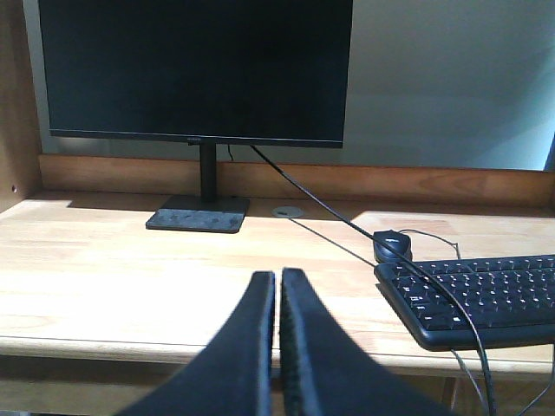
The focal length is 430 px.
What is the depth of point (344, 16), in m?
0.716
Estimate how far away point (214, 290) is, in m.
0.598
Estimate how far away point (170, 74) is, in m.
0.753
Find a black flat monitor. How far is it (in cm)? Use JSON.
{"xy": [195, 69], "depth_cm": 74.9}
